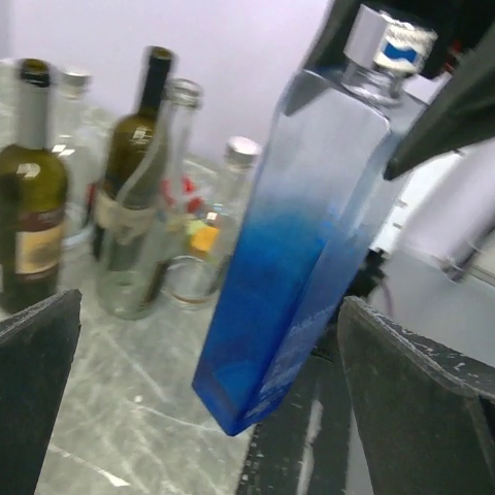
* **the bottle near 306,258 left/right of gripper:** right
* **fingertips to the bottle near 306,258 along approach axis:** 7 cm
